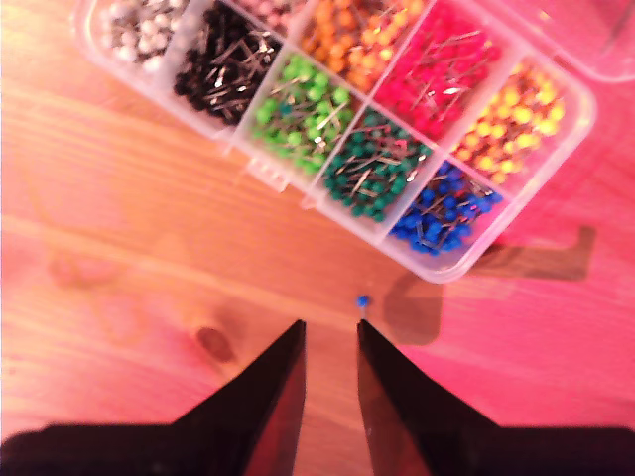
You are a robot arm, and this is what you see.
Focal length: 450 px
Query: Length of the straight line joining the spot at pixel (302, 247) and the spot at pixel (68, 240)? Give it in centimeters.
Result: 8.3 centimeters
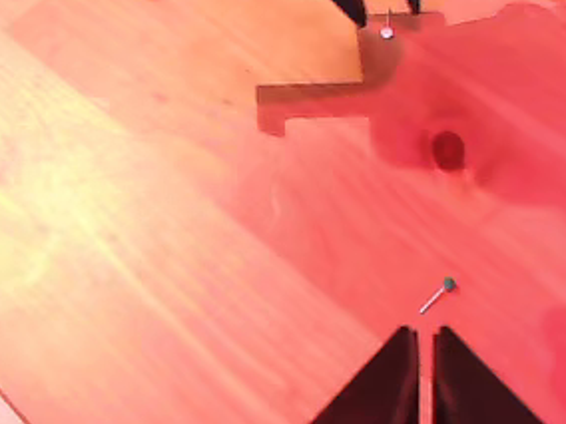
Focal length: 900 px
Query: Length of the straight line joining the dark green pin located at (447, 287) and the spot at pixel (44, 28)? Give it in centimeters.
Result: 19.6 centimeters
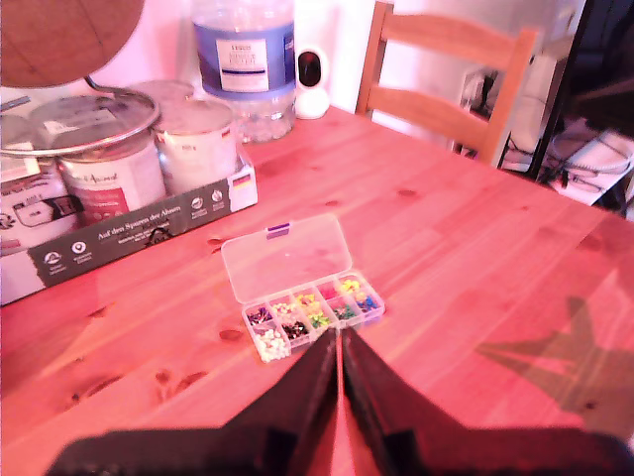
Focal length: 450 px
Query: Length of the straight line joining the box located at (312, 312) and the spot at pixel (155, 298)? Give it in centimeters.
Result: 16.3 centimeters
